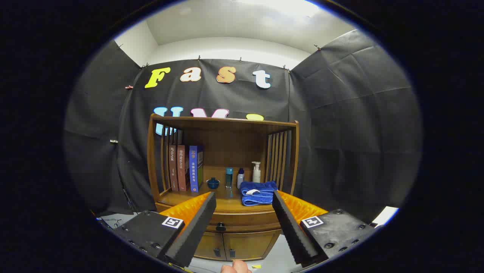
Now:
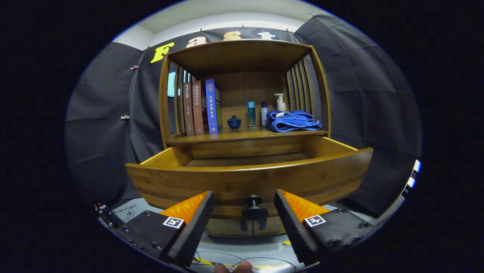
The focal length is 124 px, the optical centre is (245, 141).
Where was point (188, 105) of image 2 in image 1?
[173, 167]
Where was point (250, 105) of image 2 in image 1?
[228, 172]
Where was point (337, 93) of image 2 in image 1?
[318, 150]
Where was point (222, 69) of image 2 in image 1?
[207, 129]
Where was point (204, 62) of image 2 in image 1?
[190, 126]
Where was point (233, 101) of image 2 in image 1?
[214, 160]
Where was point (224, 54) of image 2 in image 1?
[208, 125]
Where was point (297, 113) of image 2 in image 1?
[265, 190]
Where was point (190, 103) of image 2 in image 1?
[175, 166]
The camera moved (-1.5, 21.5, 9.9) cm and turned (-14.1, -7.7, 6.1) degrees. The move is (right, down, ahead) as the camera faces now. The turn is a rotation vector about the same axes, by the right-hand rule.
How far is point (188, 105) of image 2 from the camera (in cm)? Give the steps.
Same point in image 1: (173, 167)
Lens distortion: too large to triangulate
Depth ≈ 46.3 cm
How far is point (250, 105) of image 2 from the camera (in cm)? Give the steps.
Same point in image 1: (228, 172)
Lens distortion: too large to triangulate
Depth ≈ 55.5 cm
